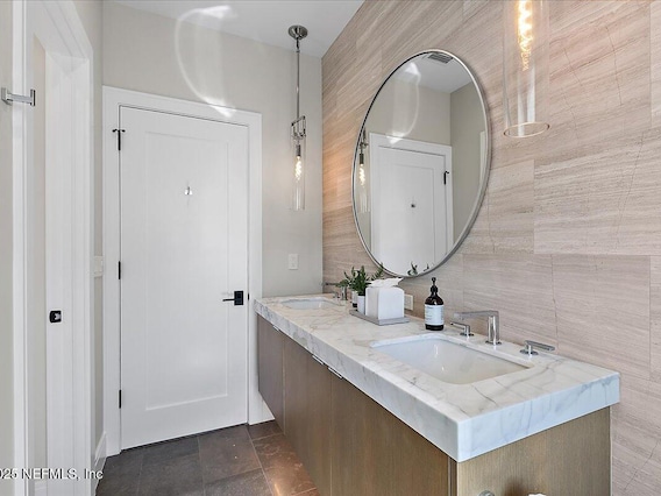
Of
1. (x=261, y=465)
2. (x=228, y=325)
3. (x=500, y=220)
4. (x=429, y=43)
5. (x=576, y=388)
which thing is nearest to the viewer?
(x=576, y=388)

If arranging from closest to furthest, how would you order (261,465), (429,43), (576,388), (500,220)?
(576,388) → (500,220) → (429,43) → (261,465)

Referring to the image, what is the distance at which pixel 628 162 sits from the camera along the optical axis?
0.92m

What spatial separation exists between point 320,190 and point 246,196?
23.3 inches

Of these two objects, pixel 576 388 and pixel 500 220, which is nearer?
pixel 576 388

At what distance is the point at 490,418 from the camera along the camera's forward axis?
0.72m

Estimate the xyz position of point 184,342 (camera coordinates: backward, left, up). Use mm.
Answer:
(-2416, 965, -630)

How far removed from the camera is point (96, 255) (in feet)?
6.66

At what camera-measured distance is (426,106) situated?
167 cm

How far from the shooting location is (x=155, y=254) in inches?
92.5

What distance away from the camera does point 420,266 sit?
5.53 ft

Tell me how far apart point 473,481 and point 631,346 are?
576mm

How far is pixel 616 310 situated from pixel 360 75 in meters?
1.93

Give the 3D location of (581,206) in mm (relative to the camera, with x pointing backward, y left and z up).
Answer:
(-1027, -749, 123)

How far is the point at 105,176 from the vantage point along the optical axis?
2.23 m

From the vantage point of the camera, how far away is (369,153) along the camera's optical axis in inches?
83.5

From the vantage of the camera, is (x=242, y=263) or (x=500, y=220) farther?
(x=242, y=263)

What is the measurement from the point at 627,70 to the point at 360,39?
1721mm

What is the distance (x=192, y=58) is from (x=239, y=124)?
500 millimetres

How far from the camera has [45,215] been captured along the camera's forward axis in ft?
5.69

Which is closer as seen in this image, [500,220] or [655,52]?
[655,52]

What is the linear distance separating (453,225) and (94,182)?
73.0 inches

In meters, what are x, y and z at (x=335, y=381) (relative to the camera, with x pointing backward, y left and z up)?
(-1.24, -0.02, -0.46)
